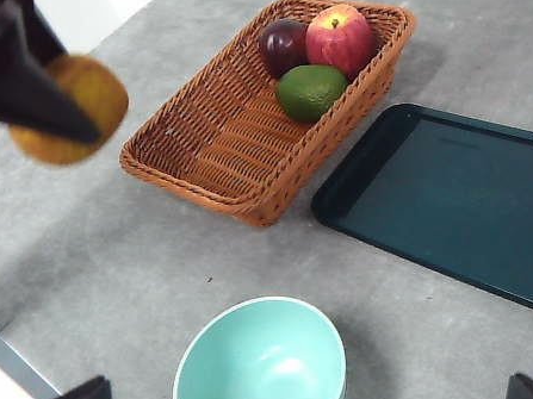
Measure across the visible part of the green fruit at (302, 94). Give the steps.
Physical span ≈ 6.2 cm
Endpoints: (285, 112), (331, 67)
Span in pixels = sqrt((331 - 285)^2 + (112 - 67)^2) = 64 px
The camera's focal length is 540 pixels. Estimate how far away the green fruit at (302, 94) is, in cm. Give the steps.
Distance = focal length * physical span / span in pixels = 540 * 6.2 / 64 = 52.3 cm
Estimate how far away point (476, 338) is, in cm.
38.5
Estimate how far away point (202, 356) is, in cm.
38.7
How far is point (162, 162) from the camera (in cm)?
55.6
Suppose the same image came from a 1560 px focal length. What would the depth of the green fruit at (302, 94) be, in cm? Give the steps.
Distance = focal length * physical span / span in pixels = 1560 * 6.2 / 64 = 151.1 cm
